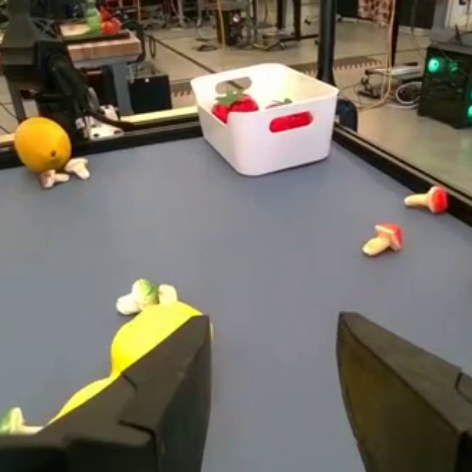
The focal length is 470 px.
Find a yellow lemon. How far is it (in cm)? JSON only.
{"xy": [40, 141], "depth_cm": 57.4}
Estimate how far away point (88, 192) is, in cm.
55.7
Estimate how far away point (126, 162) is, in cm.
63.4
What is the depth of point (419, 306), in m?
0.34
